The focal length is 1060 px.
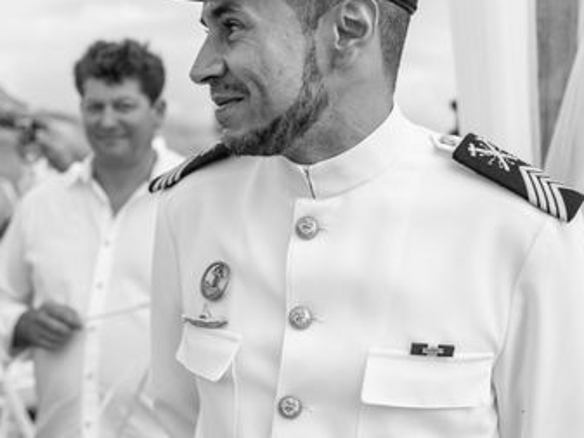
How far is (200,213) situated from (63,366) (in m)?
1.14

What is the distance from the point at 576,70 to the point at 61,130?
11.5 feet

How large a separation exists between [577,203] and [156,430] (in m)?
1.46

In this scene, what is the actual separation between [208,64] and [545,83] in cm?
74

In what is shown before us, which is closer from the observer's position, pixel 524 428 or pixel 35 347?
pixel 524 428

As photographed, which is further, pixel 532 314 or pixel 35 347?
pixel 35 347

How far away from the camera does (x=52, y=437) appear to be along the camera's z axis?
253cm

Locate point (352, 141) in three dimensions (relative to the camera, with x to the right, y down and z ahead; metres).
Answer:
(0.08, -0.10, 1.35)

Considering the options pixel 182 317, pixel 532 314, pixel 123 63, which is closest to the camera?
pixel 532 314

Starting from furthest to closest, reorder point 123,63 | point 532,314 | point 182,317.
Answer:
1. point 123,63
2. point 182,317
3. point 532,314

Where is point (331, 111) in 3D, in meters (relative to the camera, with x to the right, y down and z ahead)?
(0.05, -0.13, 1.31)

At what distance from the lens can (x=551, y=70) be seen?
181 centimetres

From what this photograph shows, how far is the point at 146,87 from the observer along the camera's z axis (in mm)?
2536

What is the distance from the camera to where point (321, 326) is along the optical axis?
4.35ft

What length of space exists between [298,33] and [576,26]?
696mm

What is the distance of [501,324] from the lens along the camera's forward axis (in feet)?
4.27

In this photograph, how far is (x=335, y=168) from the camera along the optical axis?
1360 millimetres

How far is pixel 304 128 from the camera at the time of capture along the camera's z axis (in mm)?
1300

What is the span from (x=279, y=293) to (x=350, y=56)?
12.5 inches

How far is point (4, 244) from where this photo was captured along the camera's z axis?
274 cm

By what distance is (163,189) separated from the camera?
65.1 inches

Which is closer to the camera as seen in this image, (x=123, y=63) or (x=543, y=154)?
(x=543, y=154)

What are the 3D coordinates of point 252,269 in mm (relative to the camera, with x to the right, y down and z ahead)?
(-53, 67, 1408)
